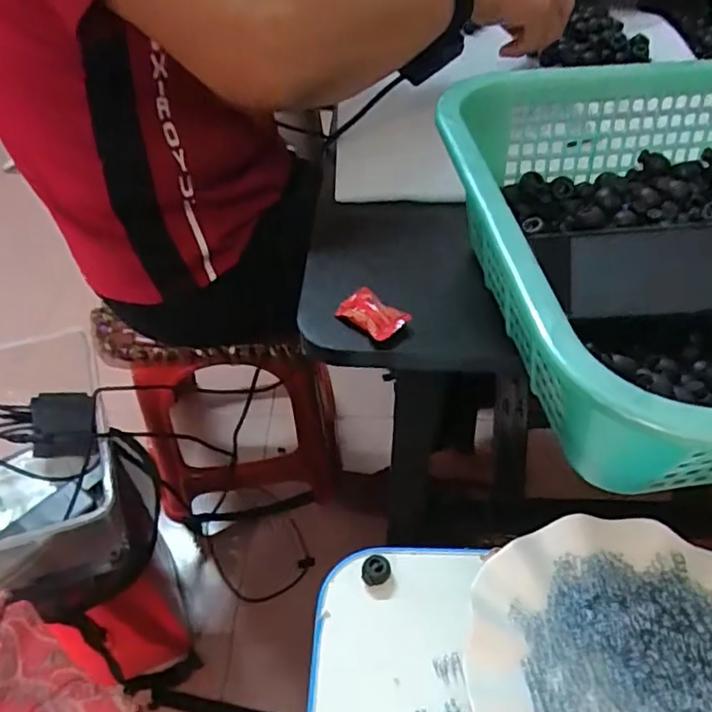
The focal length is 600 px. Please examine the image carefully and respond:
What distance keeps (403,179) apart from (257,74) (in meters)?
0.16

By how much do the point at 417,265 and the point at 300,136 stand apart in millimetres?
434

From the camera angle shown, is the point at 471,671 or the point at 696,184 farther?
the point at 696,184

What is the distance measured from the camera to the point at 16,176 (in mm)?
2363

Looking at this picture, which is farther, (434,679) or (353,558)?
(353,558)

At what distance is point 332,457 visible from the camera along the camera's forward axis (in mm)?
1062

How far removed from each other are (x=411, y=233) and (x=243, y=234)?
0.29 meters

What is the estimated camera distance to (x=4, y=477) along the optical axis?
2.608ft

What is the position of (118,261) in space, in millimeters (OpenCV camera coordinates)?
(-271, -107, 704)

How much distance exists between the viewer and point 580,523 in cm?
37.1

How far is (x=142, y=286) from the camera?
0.71 meters

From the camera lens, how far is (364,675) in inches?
13.31

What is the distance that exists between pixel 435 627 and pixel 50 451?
25.25 inches

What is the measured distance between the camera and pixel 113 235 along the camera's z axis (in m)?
0.69

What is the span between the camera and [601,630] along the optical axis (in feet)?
1.08

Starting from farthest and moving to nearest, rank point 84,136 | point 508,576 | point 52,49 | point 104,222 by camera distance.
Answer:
point 104,222
point 84,136
point 52,49
point 508,576

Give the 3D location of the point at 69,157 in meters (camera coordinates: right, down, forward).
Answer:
(-0.292, -0.201, 0.634)

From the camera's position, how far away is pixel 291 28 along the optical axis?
1.438 ft

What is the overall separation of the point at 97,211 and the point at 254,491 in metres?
0.59

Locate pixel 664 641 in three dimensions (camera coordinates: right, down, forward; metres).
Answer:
(0.167, 0.155, 0.317)

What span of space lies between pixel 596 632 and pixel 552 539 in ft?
0.19

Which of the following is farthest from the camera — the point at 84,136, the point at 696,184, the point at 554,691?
the point at 84,136

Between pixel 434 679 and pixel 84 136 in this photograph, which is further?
pixel 84 136
